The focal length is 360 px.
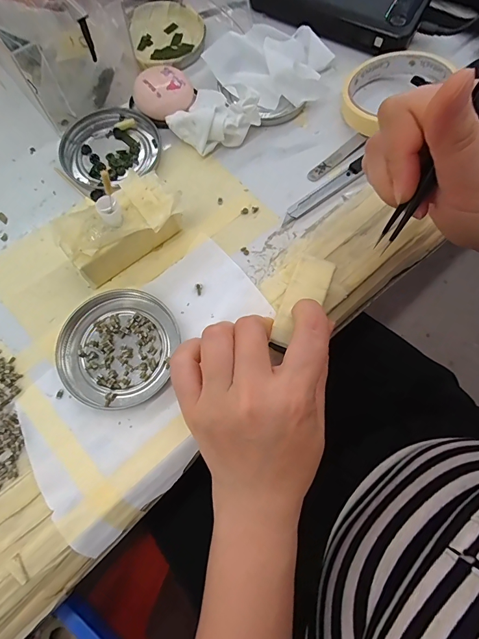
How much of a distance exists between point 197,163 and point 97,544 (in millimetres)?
278

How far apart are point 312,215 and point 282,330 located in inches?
4.38

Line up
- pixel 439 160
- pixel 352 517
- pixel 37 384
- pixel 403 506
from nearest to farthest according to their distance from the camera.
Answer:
pixel 439 160, pixel 37 384, pixel 403 506, pixel 352 517

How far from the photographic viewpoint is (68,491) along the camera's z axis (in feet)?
0.717

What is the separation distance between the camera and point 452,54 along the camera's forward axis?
1.137 feet

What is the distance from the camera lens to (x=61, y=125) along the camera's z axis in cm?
30.8

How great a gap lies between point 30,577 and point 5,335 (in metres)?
0.149

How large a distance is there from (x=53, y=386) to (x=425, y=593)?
9.57 inches

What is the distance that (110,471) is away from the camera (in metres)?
0.223

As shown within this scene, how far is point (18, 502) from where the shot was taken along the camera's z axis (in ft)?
0.710

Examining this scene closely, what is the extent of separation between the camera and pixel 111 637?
419mm

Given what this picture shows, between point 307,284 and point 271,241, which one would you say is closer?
point 307,284

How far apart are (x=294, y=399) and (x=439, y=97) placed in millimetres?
140

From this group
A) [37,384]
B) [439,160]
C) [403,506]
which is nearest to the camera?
[439,160]

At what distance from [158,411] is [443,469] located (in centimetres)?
22.3

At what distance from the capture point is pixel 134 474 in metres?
0.223

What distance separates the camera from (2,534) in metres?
0.209

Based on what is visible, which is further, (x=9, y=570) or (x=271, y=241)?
(x=271, y=241)

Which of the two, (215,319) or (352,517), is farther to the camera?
(352,517)

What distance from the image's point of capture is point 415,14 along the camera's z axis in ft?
1.094

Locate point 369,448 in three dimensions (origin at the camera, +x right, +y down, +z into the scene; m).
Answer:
(0.121, 0.120, 0.338)

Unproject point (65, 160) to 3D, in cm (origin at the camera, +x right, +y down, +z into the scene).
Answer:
(-14.3, -13.1, 29.8)

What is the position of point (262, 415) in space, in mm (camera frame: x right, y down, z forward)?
(11, 48, 181)
